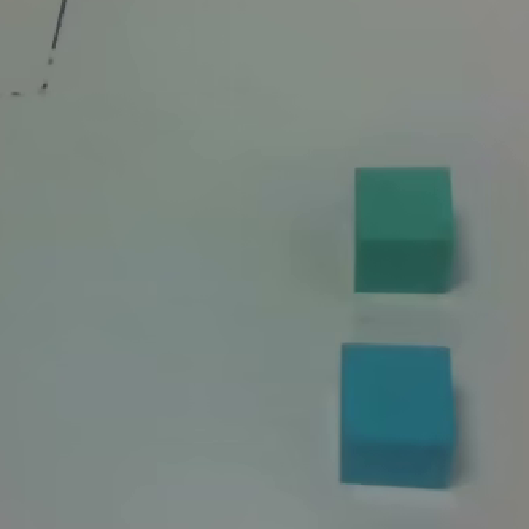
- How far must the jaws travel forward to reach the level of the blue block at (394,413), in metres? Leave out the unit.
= 0.206
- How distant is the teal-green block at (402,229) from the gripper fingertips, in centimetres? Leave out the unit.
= 31.2
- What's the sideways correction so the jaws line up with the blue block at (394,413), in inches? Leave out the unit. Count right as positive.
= +3.6
